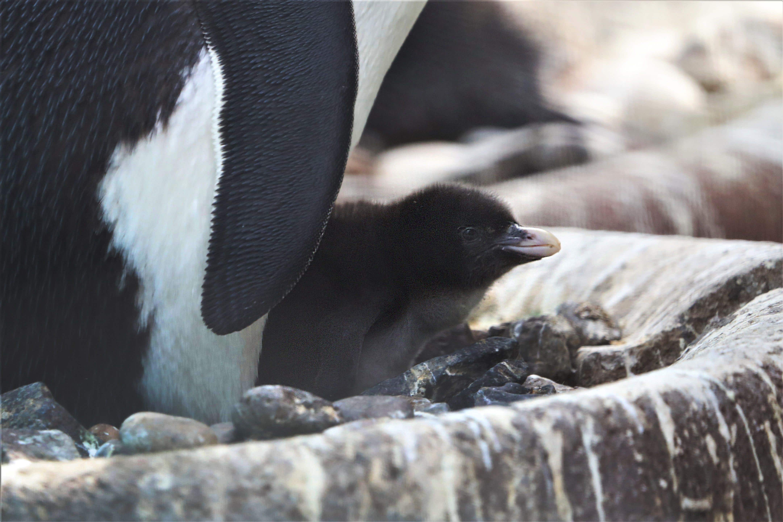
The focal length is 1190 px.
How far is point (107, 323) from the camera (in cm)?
60.0
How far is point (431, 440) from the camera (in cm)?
46.6
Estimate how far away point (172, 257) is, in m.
0.60
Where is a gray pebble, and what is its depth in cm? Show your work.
Pixel: (282, 413)
Edge pixels: (232, 414), (338, 412)
Size in pixels = √((338 - 232)² + (414 - 412)²) = 106 px
Actual size ≈ 4.4 cm
Depth = focal length · actual size / size in pixels = 1190 · 4.4 / 106 = 49.4 cm
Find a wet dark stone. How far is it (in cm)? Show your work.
Pixel: (448, 372)
Edge pixels: (362, 393), (517, 347)
Size in pixels = √((517 - 362)² + (393 - 347)²) = 162 px
Actual size ≈ 8.5 cm
Depth = focal length · actual size / size in pixels = 1190 · 8.5 / 162 = 62.4 cm
